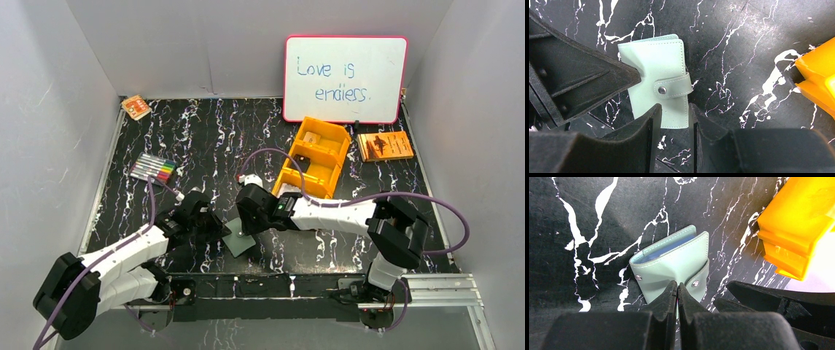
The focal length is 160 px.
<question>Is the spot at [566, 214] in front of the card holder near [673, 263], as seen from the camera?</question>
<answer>Yes.</answer>
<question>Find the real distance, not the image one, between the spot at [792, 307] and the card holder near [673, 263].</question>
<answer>12.1 centimetres.</answer>
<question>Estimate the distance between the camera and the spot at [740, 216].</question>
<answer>19.6 centimetres.</answer>
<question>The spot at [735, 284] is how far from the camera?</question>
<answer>17.6 centimetres.</answer>
